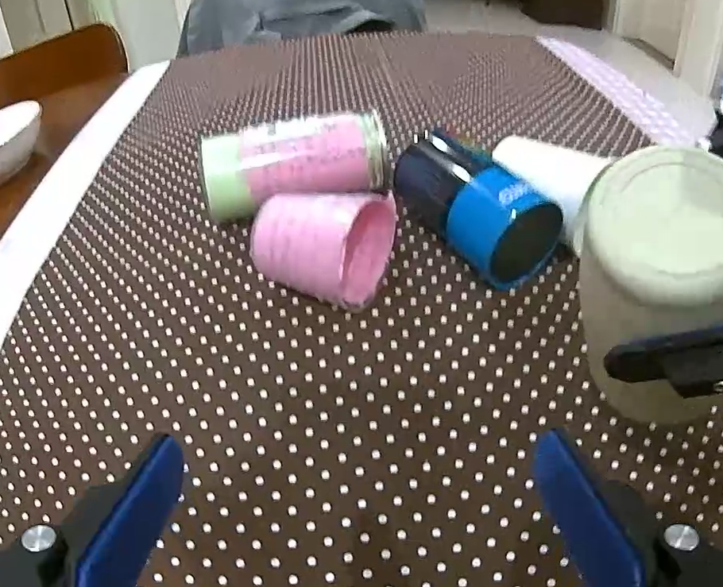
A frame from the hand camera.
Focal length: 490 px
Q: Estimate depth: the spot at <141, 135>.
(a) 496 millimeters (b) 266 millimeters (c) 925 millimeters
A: (a) 496 millimeters
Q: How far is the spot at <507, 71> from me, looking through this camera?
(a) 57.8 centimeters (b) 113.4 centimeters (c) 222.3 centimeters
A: (a) 57.8 centimeters
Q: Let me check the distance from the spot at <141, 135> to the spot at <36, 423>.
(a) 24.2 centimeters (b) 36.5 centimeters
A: (b) 36.5 centimeters
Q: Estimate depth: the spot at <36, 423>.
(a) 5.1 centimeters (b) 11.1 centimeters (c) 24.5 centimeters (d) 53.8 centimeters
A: (c) 24.5 centimeters
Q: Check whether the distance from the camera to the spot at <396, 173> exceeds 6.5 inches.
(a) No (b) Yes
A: (b) Yes
